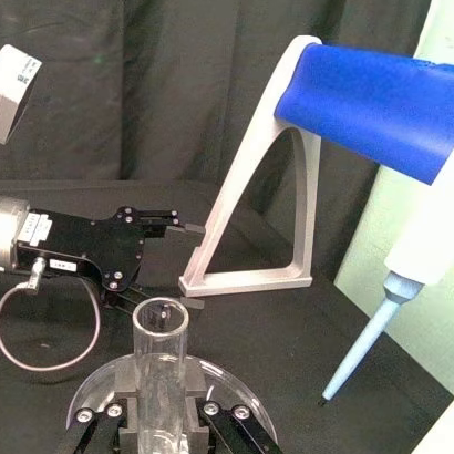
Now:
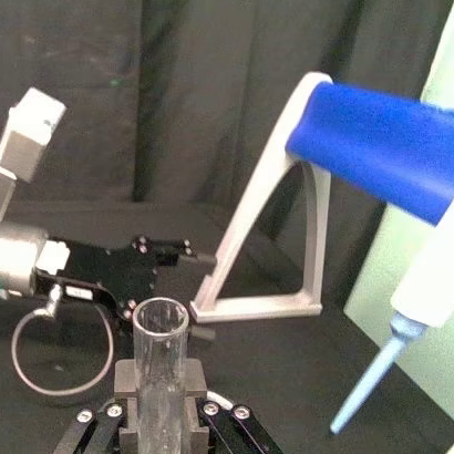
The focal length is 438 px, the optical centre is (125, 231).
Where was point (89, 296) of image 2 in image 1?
[73, 268]
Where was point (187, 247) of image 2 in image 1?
[175, 217]
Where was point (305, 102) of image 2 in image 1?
[293, 65]
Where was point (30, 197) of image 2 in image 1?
[13, 176]
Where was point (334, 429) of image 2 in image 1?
[326, 397]
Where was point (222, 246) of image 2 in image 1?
[210, 217]
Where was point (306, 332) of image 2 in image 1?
[296, 304]
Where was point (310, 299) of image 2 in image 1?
[300, 272]
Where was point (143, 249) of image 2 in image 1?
[129, 220]
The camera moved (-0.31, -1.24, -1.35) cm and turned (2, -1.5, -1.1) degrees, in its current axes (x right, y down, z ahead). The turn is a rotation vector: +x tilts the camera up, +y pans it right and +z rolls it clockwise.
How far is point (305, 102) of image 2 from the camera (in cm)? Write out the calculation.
Same point in image 1: (293, 65)
Lens distortion: small
Without the rotation = (293, 65) rotated by (-2, 1.5, 1.1) degrees = (307, 84)
Disparity in y = 84 − 102 = -18 px
Pixels from centre = 84 − 231 = -147 px
Depth = (focal length × move down − pixels from centre × move ahead) ÷ disparity = (438 × (-1.24) − (-147) × (-1.35)) ÷ (-18) = (-543.12 − 198.45) ÷ (-18) = -741.57 ÷ (-18) = 41.2 cm
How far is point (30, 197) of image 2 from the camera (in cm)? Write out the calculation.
Same point in image 1: (13, 176)
Lens distortion: small
Without the rotation = (13, 176) rotated by (-2, 1.5, 1.1) degrees = (26, 190)
Disparity in y = 190 − 197 = -7 px, too small to triangulate
Estimated depth ≈ 80.2 cm
